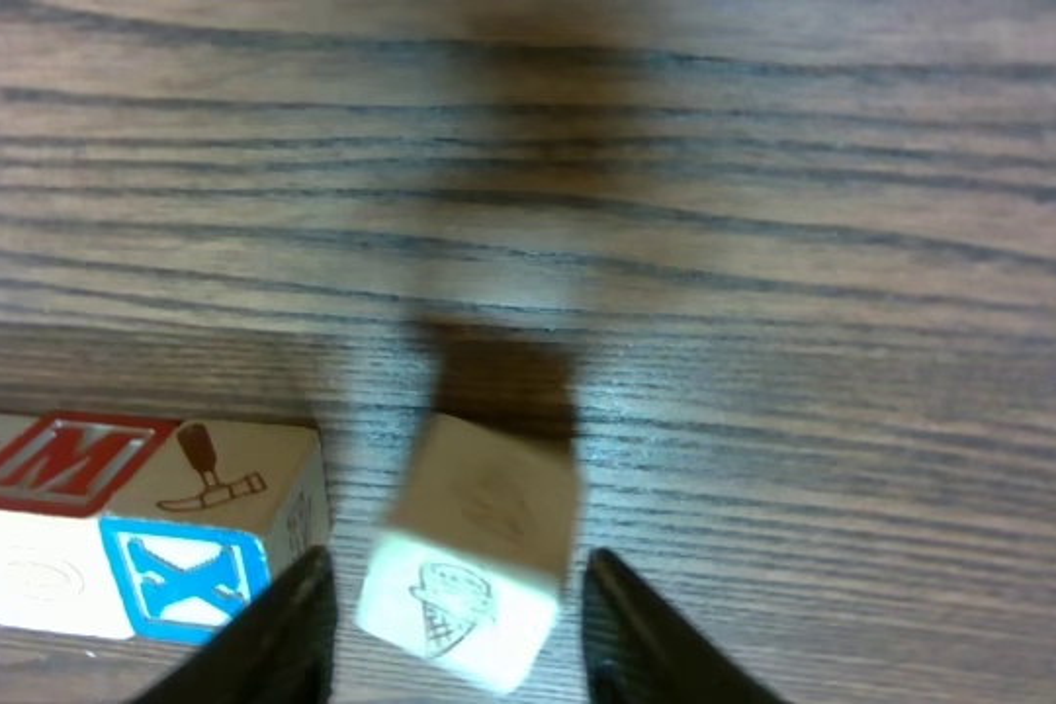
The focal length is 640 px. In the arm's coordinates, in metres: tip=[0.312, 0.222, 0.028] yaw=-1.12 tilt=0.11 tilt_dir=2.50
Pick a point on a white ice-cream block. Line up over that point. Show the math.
White ice-cream block: at (468, 570)
Spot straight below the gripper: (454, 579)
Error right in the image ≈ 0.002 m
Error up in the image ≈ 0.001 m
Image right, in the arm's axes = (cos(yaw), sin(yaw)) = (cos(-1.12), sin(-1.12)) = (0.436, -0.900)
Image up, in the arm's axes = (-sin(yaw), cos(yaw)) = (0.900, 0.436)
Move = error right × image right + error up × image up = 0.002 × (0.436, -0.900) + 0.001 × (0.900, 0.436) = (0.002, -0.001) m
New position = tip + move = (0.312, 0.222) + (0.002, -0.001) = (0.314, 0.221) m
Length of the move = √(0.002² + (-0.001)²) = 0.002 m
Lined up before the move (within 0.02 m)? 0.002 < 0.02, so yes
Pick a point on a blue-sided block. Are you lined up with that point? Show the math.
Blue-sided block: at (190, 568)
Spot straight below the gripper: (454, 579)
Error right in the image ≈ -0.046 m
Error up in the image ≈ -0.009 m
Image right, in the arm's axes = (cos(yaw), sin(yaw)) = (cos(-1.12), sin(-1.12)) = (0.436, -0.900)
Image up, in the arm's axes = (-sin(yaw), cos(yaw)) = (0.900, 0.436)
Move = error right × image right + error up × image up = -0.046 × (0.436, -0.900) + (-0.009) × (0.900, 0.436) = (-0.028, 0.037) m
New position = tip + move = (0.312, 0.222) + (-0.028, 0.037) = (0.284, 0.259) m
Length of the move = √((-0.028)² + 0.037²) = 0.046 m
Lined up (within 0.02 m)? 0.046 ≥ 0.02, so no
